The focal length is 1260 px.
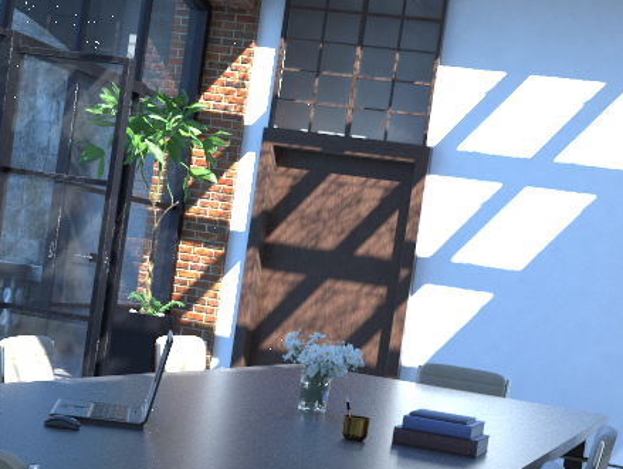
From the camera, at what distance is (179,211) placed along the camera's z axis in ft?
34.2

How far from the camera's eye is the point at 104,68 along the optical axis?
7.93 metres

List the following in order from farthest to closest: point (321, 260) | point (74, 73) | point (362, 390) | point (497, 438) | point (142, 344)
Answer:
1. point (321, 260)
2. point (142, 344)
3. point (74, 73)
4. point (362, 390)
5. point (497, 438)

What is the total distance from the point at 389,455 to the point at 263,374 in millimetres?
2344

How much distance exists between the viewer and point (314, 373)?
15.9 feet

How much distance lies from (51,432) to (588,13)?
707 centimetres

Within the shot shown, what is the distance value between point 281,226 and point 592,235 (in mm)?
2534

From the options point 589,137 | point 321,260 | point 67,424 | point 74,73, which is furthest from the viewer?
point 321,260

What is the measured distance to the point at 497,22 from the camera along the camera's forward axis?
32.2 ft

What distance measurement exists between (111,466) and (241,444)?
0.73 metres

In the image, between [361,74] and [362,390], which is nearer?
[362,390]

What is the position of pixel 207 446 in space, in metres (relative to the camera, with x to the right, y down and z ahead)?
(-0.29, 0.61, 3.60)

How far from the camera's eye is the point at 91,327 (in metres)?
7.79

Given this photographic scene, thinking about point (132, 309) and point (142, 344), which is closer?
point (142, 344)

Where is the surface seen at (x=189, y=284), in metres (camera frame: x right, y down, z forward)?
(-0.99, 0.42, 10.44)

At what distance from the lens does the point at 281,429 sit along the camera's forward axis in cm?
419

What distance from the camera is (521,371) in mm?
9535

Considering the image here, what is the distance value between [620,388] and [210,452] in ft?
20.9

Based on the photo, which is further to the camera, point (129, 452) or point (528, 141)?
point (528, 141)

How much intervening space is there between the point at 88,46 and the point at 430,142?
2.69 metres

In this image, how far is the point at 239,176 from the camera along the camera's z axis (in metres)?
10.4

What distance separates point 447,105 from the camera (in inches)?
389

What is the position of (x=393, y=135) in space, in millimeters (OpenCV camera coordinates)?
(652, -772, 9965)
